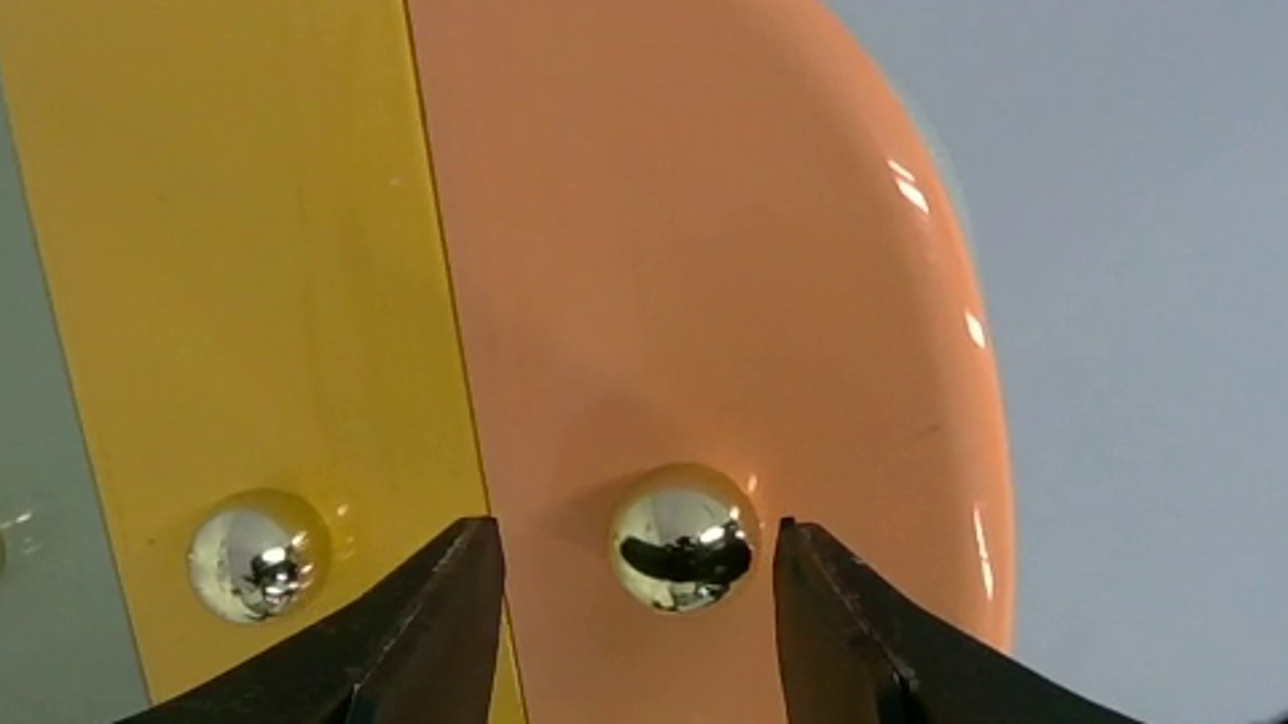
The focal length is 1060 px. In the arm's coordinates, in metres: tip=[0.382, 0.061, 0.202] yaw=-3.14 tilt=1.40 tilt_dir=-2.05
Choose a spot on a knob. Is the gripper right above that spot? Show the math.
Knob: at (682, 540)
Where the gripper would land: (632, 543)
Error right in the image: about 0.004 m
Error up in the image: about 0.000 m
Image right, in the arm's axes = (cos(yaw), sin(yaw)) = (cos(-3.14), sin(-3.14)) = (-1.000, -0.002)
Image up, in the arm's axes = (-sin(yaw), cos(yaw)) = (0.002, -1.000)
Move = error right * image right + error up * image up = 0.004 * (-1.000, -0.002) + 0.000 * (0.002, -1.000) = (-0.004, 0.000) m
Target = tip + move = (0.382, 0.061) + (-0.004, 0.000) = (0.378, 0.061) m
Distance to move = sqrt((-0.004)^2 + 0.000^2) = 0.004 m
Lined up (within 0.02 m)? 0.004 < 0.02, so yes
